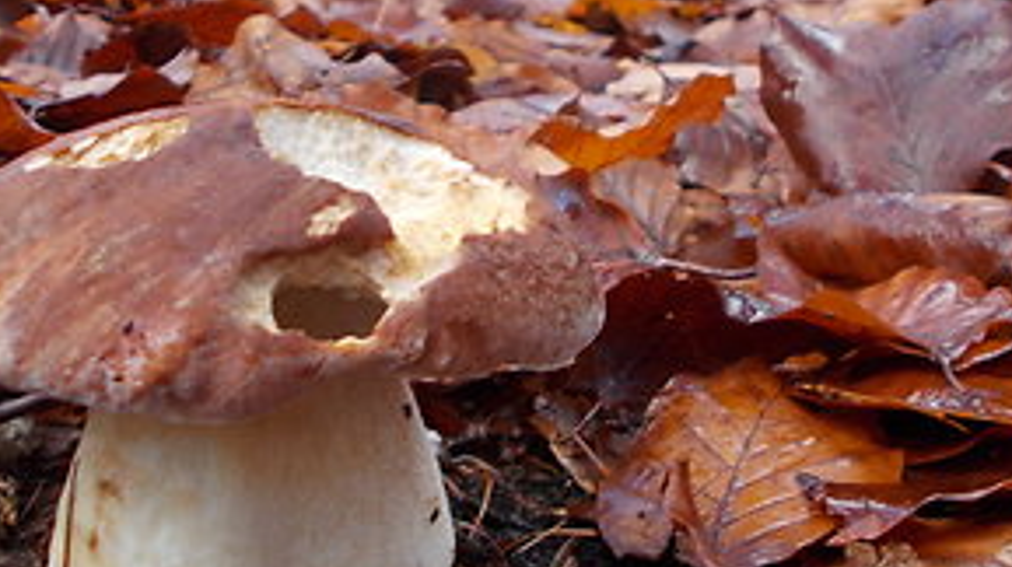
Q1. Range to the white mushroom stem?
A1. Around 225 millimeters.

